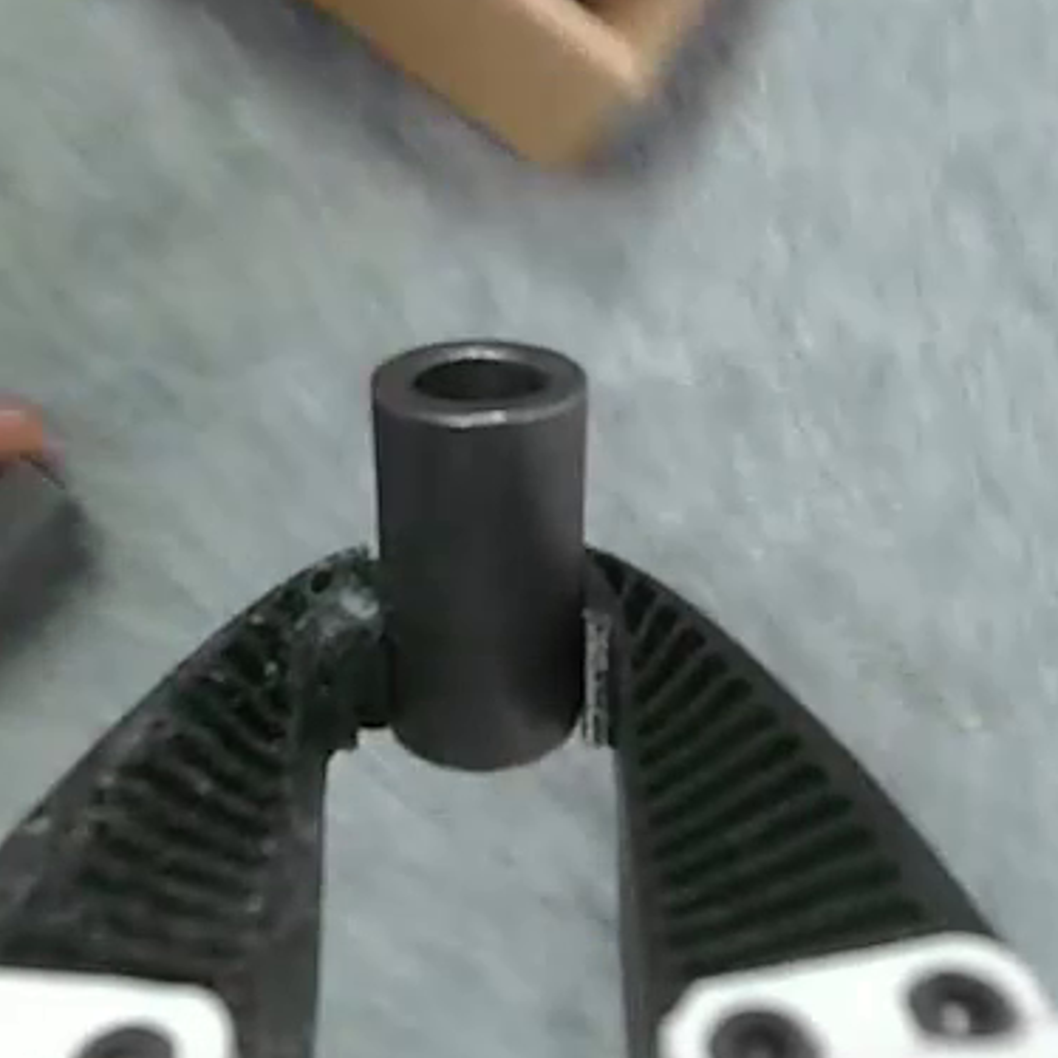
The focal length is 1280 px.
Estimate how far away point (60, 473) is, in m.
0.210
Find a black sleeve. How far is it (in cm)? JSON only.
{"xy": [479, 502], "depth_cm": 10.9}
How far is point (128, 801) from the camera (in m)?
0.094
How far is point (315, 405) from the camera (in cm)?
23.0
